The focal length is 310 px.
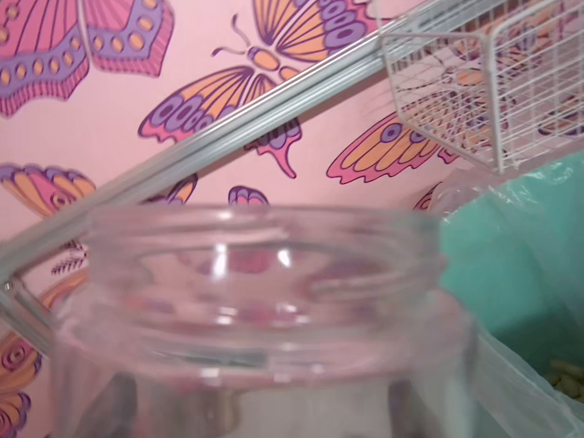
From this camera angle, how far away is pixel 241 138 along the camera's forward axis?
1.125 ft

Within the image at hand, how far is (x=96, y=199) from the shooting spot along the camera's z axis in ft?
1.137

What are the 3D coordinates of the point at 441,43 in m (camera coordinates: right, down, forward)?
(0.156, -0.175, 0.358)

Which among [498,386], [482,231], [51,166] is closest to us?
[498,386]

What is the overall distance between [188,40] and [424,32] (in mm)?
233

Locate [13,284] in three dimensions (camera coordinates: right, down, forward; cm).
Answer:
(-36.3, 8.0, 37.0)

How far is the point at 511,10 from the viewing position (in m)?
0.348

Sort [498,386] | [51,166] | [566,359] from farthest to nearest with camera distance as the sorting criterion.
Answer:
[566,359] → [51,166] → [498,386]

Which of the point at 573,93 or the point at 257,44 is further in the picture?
the point at 573,93

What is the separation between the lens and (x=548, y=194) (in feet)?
0.991

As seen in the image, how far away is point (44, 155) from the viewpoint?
0.335 m

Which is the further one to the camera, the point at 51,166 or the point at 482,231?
the point at 51,166

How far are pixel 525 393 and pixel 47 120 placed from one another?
1.497 ft

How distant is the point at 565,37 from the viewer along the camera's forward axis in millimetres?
383

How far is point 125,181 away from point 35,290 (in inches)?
8.07

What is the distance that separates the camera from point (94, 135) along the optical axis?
33.5 centimetres

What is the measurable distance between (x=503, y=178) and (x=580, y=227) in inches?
3.39

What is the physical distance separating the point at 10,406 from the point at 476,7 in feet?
2.164

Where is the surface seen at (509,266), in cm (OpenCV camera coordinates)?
(20.6, 4.4, 32.4)

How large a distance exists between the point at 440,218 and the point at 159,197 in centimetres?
30.4

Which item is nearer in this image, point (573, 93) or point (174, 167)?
point (174, 167)

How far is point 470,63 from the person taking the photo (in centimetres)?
37.7

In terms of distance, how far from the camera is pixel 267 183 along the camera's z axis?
15.51 inches
